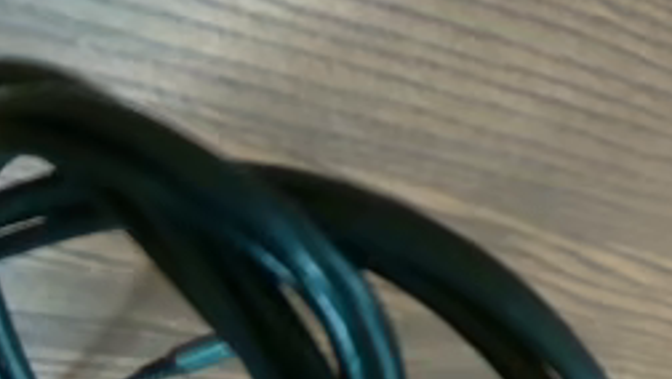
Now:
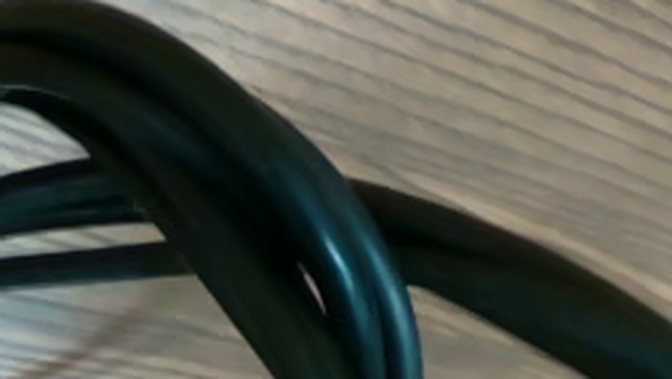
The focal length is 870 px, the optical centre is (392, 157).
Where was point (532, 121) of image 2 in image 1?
[448, 106]
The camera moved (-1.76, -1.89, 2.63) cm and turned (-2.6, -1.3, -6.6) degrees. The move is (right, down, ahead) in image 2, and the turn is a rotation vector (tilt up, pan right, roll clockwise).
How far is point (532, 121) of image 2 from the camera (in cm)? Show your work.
Same point in image 1: (448, 106)
Lens distortion: small
With the camera's turn undone = (448, 106) rotated by (2.6, 1.3, 6.6) degrees = (476, 74)
Shift in x = 476 - 532 = -56 px
Pixels from centre = 476 - 392 = 84 px
Depth = (focal length * move right - pixels from centre * move ahead) / shift = (870 * (-1.76) - 84 * 2.63) / (-56) = (-1531.2 - 220.92) / (-56) = -1752.12 / (-56) = 31.3 cm
